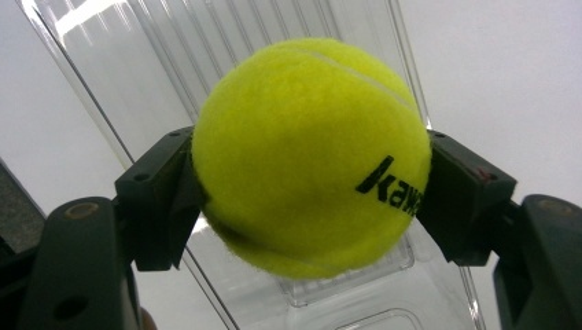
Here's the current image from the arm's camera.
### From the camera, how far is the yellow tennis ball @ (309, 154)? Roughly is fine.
54 mm

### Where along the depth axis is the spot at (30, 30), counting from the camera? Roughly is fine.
151 mm

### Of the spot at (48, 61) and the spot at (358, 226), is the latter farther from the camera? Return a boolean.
false

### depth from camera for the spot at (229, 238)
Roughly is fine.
70 mm

